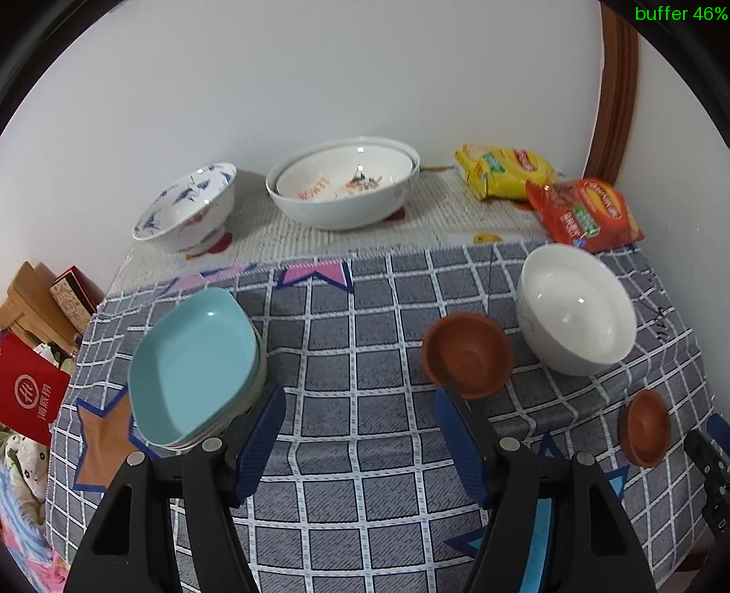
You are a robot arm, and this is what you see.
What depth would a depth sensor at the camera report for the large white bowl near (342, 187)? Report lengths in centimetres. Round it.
38 cm.
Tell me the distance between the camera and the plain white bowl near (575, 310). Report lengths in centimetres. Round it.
21 cm.
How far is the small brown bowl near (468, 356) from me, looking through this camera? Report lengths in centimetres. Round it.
21 cm.
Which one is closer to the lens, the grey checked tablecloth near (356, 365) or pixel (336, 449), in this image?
Pixel (336, 449).
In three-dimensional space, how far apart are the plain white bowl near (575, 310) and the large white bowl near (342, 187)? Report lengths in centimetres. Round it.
34 cm.
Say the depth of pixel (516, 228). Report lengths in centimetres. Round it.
31 cm.
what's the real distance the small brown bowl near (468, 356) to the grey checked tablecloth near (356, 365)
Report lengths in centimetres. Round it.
9 cm.
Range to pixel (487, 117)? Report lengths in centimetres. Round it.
35 cm.
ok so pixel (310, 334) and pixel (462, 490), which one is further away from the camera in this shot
Pixel (310, 334).
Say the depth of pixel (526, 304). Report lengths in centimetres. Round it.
18 cm.
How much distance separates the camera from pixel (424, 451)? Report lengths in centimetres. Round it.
18 cm.
